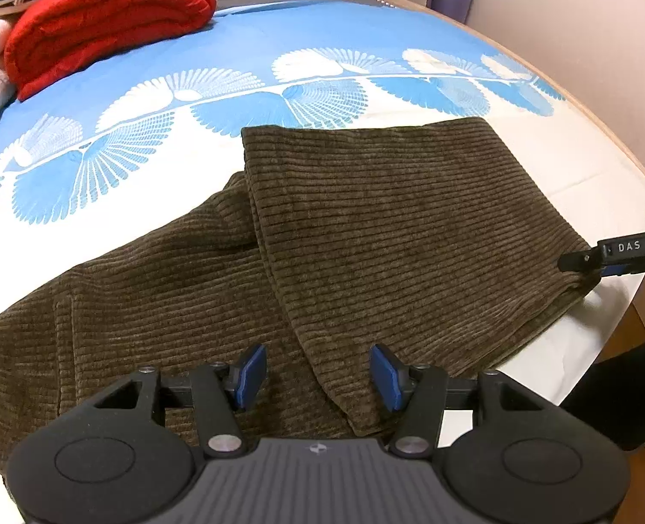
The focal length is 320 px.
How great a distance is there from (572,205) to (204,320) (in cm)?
57.6

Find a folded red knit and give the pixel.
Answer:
[102, 26]

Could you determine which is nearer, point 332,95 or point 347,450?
point 347,450

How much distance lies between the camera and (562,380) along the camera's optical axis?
0.24 m

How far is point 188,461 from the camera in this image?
51 mm

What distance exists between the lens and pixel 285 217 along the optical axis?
0.26 metres

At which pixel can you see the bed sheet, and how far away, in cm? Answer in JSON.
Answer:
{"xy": [286, 65], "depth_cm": 57.2}

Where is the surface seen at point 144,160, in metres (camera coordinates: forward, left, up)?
(0.377, 0.244, 0.143)

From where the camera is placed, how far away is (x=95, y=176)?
356mm

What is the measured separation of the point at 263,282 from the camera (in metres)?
0.26

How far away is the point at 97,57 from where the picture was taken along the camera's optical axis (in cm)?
61.3

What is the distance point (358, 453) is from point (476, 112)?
2.207ft

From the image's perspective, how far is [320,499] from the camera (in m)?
0.04

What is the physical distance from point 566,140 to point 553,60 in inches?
35.10

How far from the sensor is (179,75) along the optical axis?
536 millimetres

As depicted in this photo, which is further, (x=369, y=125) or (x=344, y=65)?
(x=344, y=65)

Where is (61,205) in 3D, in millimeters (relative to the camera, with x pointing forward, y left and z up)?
(323, 354, 82)

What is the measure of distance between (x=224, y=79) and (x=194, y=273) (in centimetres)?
45.6

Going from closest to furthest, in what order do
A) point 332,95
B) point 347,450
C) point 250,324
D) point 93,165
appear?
point 347,450 < point 250,324 < point 93,165 < point 332,95
